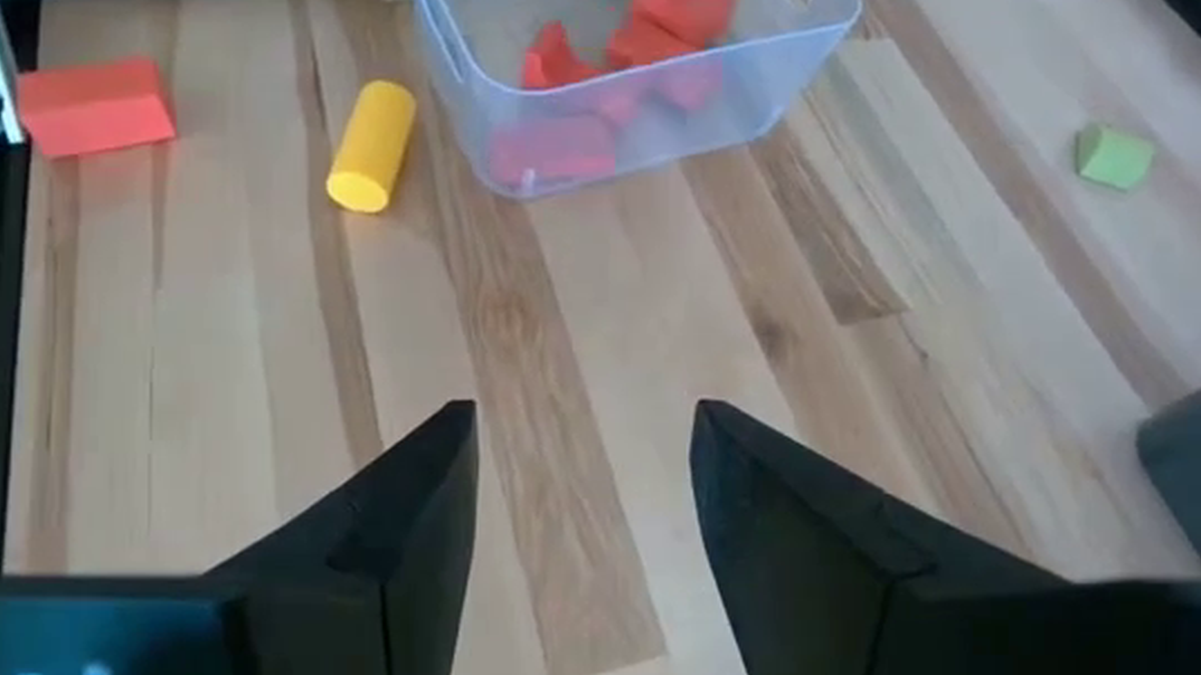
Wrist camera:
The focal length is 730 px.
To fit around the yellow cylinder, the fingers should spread 3 centimetres.
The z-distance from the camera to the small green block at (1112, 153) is 41 centimetres.
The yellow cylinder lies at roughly 35 centimetres from the camera.
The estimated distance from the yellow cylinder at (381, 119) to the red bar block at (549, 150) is 8 centimetres.
